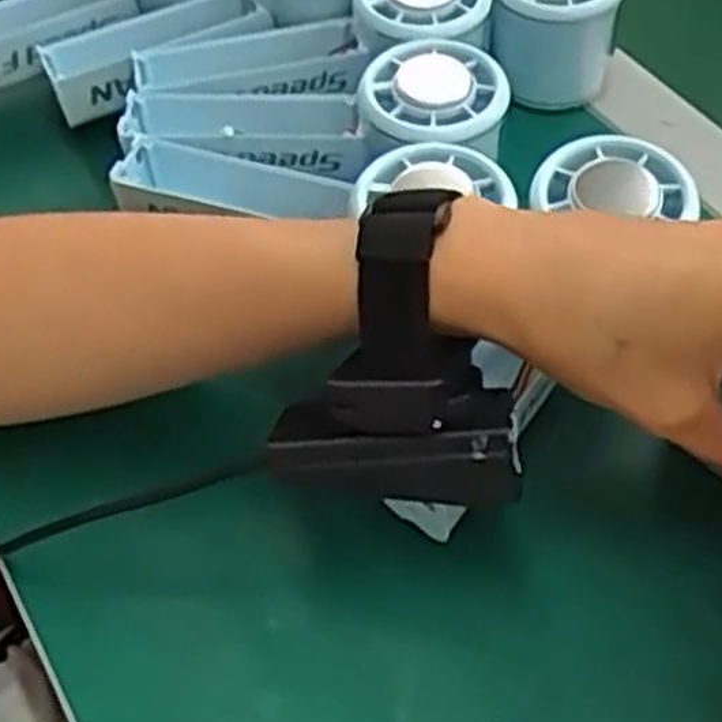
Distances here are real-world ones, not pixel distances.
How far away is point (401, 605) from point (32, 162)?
0.262 meters

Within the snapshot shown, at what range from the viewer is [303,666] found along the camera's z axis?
326 millimetres

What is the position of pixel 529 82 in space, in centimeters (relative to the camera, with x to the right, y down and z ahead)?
(7.4, -12.3, 44.2)

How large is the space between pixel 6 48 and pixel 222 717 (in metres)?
0.297

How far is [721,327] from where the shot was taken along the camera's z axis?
0.854 feet

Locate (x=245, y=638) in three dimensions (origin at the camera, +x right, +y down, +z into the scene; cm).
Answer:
(-3.5, 8.5, 33.2)

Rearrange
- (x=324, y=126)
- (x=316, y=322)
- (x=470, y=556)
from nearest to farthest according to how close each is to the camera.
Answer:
(x=316, y=322), (x=470, y=556), (x=324, y=126)

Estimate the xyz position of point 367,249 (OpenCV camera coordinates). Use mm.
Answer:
(2, -32, 290)

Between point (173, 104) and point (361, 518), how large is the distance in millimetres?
189

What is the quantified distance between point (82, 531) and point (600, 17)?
288 millimetres

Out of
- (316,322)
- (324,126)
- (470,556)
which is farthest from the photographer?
(324,126)

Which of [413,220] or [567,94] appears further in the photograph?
[567,94]

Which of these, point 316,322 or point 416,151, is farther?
point 416,151

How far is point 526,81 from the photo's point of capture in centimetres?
44.2

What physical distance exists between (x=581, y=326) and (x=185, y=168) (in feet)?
0.628

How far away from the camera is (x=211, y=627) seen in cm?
33.4

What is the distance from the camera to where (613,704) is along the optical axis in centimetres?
31.5

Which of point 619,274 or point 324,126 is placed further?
point 324,126

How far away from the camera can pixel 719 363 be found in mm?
268

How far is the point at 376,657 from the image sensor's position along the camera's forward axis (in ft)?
1.066

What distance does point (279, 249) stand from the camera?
12.13 inches

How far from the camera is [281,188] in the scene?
0.393m

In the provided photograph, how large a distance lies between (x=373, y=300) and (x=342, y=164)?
0.418ft
